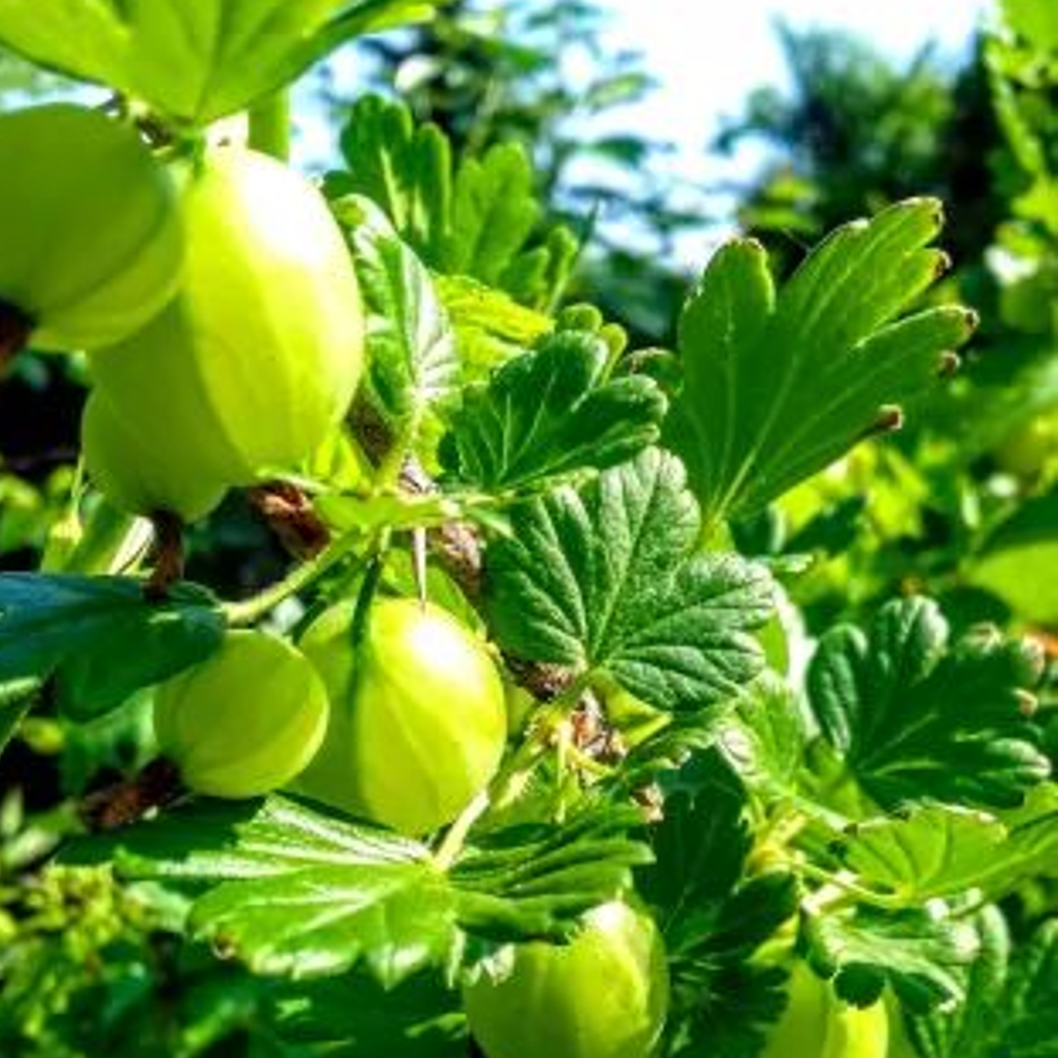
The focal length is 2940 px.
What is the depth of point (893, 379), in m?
0.252
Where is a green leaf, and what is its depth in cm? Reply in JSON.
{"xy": [294, 886], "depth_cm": 20.9}
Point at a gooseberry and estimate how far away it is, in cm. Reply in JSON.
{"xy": [250, 321], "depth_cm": 19.5}
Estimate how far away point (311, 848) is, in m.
0.216
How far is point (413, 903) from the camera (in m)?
0.208
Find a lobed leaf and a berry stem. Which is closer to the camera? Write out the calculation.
Lobed leaf: pixel (804, 355), depth ≈ 25.5 cm
Berry stem: pixel (290, 583), depth ≈ 21.2 cm
Depths: 21.2 < 25.5
Closer: berry stem
